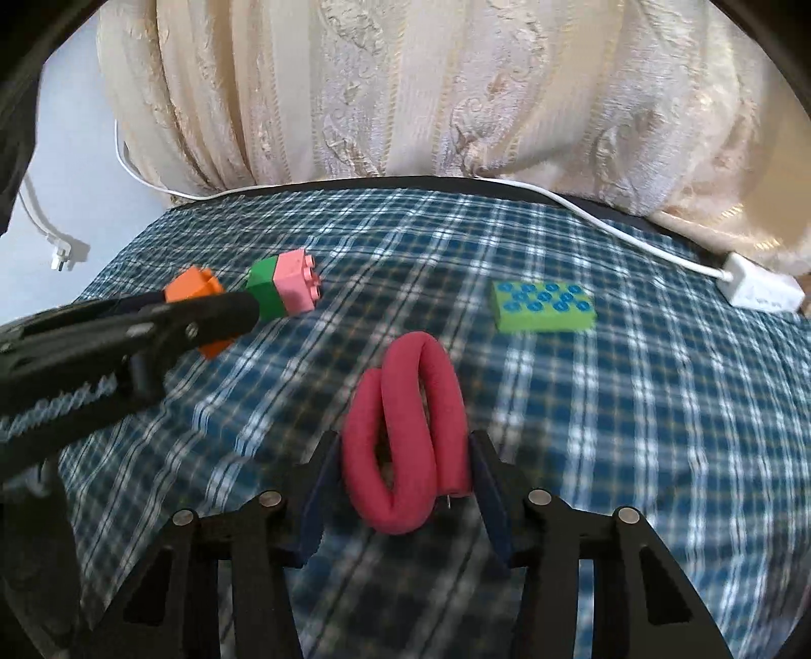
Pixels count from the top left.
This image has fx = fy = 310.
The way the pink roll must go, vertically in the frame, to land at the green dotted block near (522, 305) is up.
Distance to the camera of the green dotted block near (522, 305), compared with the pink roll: farther.
